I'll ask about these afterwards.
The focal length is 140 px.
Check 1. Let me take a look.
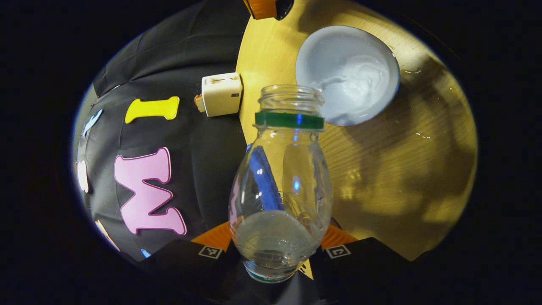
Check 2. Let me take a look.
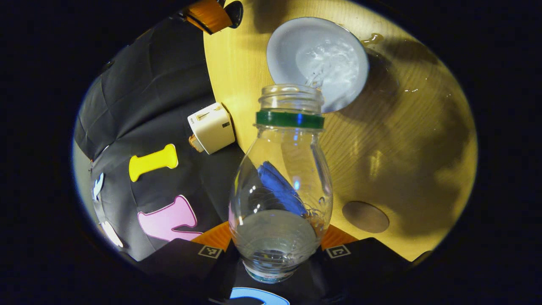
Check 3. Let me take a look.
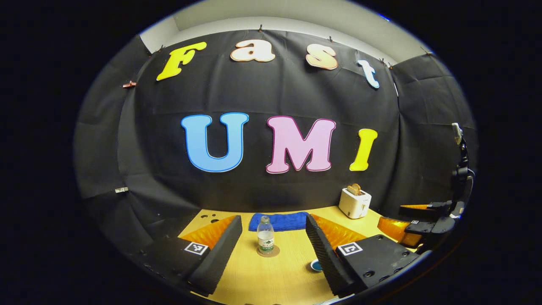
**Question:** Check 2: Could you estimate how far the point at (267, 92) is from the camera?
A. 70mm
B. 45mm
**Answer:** A.

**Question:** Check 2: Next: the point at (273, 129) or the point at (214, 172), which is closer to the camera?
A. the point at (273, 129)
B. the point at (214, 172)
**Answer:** A.

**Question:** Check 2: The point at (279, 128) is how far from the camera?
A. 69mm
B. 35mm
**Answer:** A.

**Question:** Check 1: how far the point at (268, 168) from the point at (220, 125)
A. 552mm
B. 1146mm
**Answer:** A.

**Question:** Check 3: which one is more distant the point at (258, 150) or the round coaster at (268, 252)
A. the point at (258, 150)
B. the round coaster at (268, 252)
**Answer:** A.

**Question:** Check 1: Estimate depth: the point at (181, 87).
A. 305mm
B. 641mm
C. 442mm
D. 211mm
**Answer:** C.

